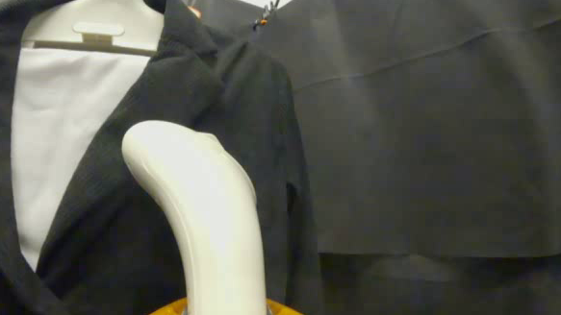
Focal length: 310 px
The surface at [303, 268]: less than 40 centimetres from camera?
yes
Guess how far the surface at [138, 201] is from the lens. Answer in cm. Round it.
~19 centimetres
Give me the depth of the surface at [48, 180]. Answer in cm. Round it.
~16 centimetres
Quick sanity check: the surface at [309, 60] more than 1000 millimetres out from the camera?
no
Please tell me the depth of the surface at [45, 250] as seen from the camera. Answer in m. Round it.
~0.14 metres
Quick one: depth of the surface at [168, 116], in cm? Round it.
~20 centimetres
